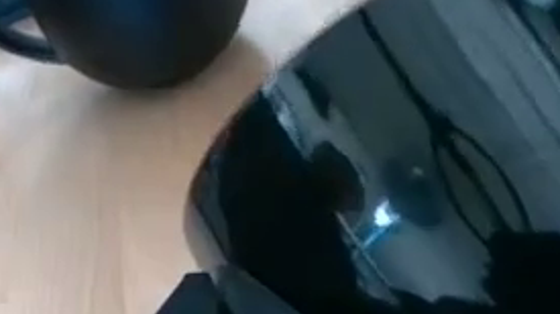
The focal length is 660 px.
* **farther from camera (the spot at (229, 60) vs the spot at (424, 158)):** The spot at (229, 60).
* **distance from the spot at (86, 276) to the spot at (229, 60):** 134 mm.
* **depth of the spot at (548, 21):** 99 mm.
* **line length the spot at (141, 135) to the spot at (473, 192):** 217 mm.
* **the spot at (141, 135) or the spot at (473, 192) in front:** The spot at (473, 192).
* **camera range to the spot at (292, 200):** 104 mm.
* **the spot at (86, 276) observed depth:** 234 mm.
